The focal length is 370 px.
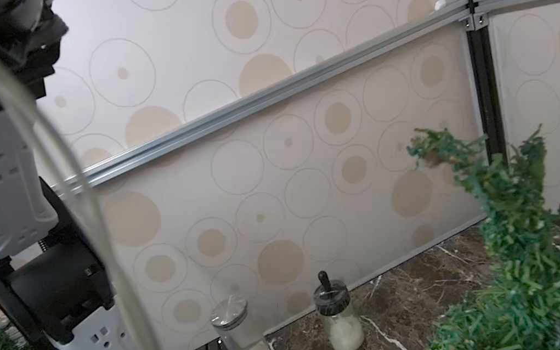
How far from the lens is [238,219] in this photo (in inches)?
29.95

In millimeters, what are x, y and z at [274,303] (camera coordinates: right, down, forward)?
(-10, 276, 824)

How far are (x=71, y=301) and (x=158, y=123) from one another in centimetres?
37.6

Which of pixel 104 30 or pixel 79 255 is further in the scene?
pixel 104 30

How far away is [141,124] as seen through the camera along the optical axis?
26.83 inches

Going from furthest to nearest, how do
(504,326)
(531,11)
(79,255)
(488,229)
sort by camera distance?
(531,11), (79,255), (504,326), (488,229)

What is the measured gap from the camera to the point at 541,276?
6.11 inches

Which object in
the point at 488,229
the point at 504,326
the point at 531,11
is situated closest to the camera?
the point at 488,229

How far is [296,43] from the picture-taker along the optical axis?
27.79 inches

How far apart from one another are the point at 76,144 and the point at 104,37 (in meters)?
0.18

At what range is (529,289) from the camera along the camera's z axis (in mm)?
155

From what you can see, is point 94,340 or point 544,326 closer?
point 544,326

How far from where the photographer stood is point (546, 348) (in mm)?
171

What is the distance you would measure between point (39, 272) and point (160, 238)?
0.38 meters

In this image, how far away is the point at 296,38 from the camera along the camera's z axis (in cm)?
70.4

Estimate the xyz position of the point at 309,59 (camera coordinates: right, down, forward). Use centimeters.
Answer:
(5.8, -20.2, 71.7)

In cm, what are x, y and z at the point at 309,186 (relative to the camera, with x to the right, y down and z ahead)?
(6.5, 2.4, 77.6)

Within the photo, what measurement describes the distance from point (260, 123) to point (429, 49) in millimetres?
378

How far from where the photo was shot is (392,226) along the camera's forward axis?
0.84 meters

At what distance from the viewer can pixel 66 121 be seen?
65.7cm

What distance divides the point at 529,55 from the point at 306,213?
50.7 centimetres

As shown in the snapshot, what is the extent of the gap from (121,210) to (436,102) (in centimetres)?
67.7

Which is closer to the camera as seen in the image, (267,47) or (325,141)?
(267,47)
